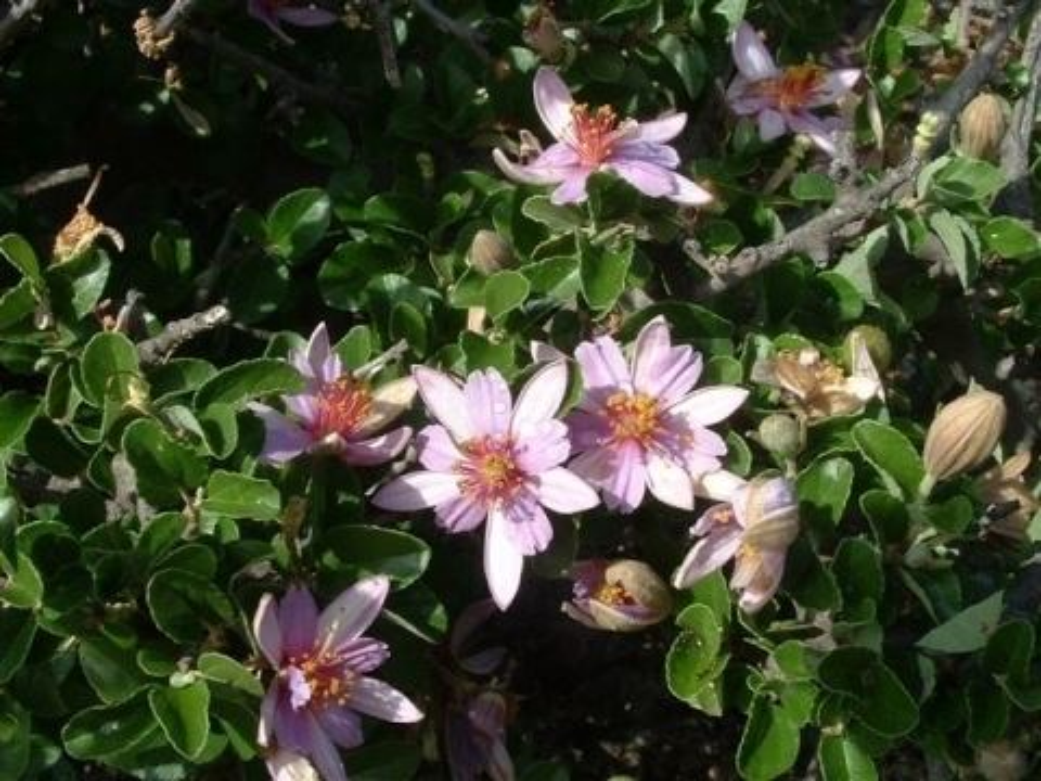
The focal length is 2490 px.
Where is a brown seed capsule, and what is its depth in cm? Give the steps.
Pixel: (964, 434)
Edge pixels: (929, 476), (996, 393)
Size in pixels = sqrt((996 - 929)**2 + (476 - 393)**2) = 107 px
Physical size ~ 1.8 cm
Distance = focal length * physical size / size in pixels = 2490 * 1.8 / 107 = 41.9 cm
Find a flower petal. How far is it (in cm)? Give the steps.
Pixel: (502, 560)
Edge pixels: (495, 513), (508, 606)
Size in pixels = sqrt((508 - 495)**2 + (606 - 513)**2) = 94 px
Physical size ~ 1.6 cm
Distance = focal length * physical size / size in pixels = 2490 * 1.6 / 94 = 42.4 cm
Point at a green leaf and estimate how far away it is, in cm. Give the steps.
Pixel: (374, 554)
Edge pixels: (326, 549), (428, 558)
Size in pixels = sqrt((428 - 326)**2 + (558 - 549)**2) = 102 px
Physical size ~ 1.7 cm
Distance = focal length * physical size / size in pixels = 2490 * 1.7 / 102 = 41.5 cm
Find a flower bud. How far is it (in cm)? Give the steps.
Pixel: (617, 595)
Edge pixels: (575, 591), (671, 602)
Size in pixels = sqrt((671 - 575)**2 + (602 - 591)**2) = 97 px
Physical size ~ 1.7 cm
Distance = focal length * physical size / size in pixels = 2490 * 1.7 / 97 = 43.6 cm
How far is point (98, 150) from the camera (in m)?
0.52
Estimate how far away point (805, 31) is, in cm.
54.5
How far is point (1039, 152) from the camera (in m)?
0.53
